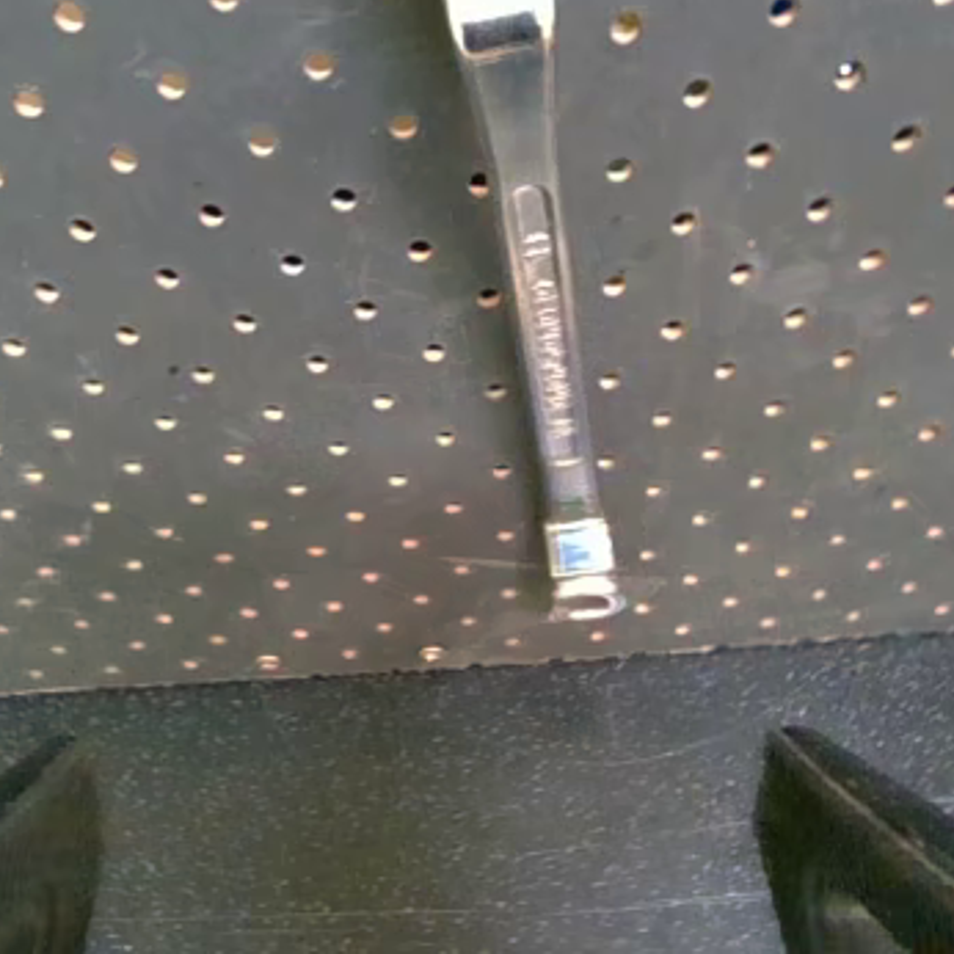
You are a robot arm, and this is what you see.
Horizontal move in the image needed to bring the shiny steel wrench located at (503, 100) to the pegboard located at (37, 406): left.
The way the shiny steel wrench located at (503, 100) must go, vertically in the frame, to land at the pegboard located at (37, 406) is down.
